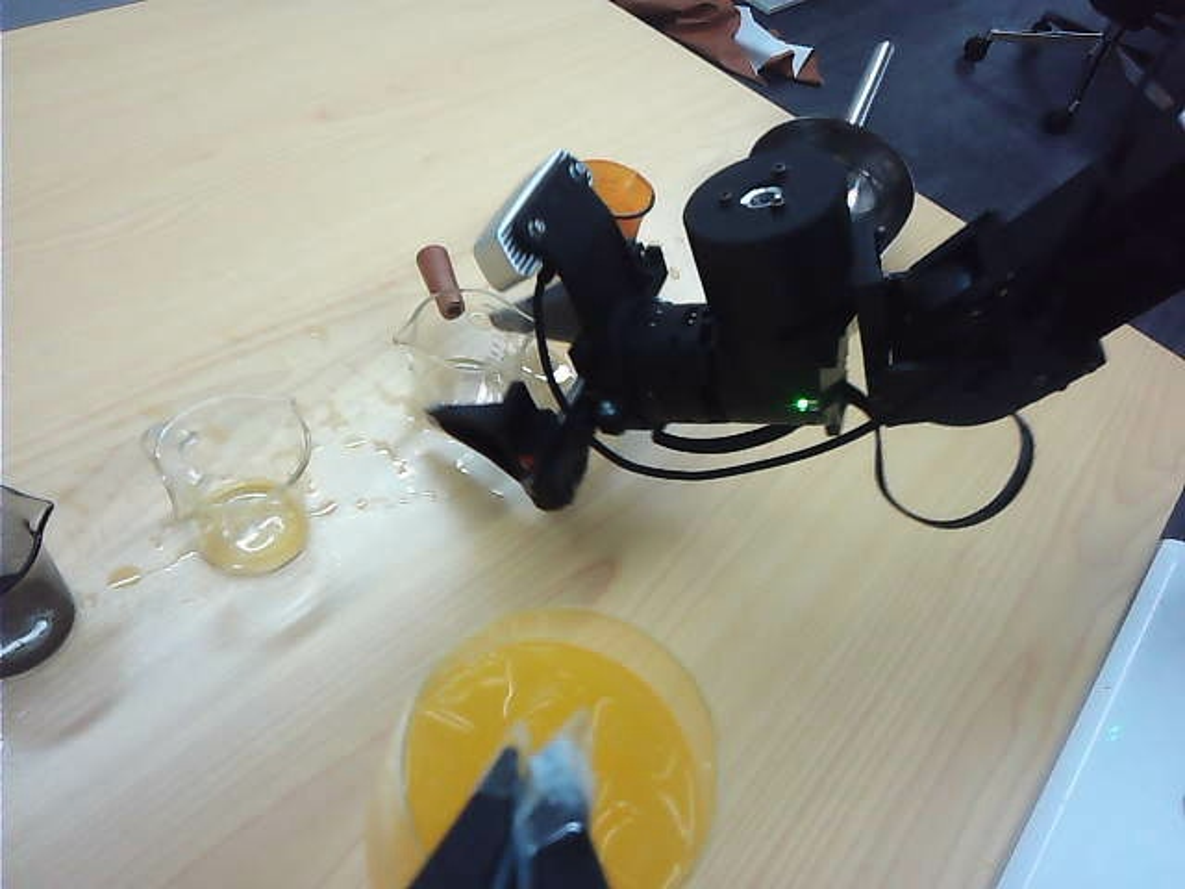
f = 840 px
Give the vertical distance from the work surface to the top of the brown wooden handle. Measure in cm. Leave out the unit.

4.6

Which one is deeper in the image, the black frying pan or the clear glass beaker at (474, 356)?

black frying pan

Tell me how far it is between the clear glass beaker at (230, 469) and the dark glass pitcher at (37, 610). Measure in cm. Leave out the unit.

10.8

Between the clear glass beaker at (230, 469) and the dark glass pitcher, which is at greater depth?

clear glass beaker

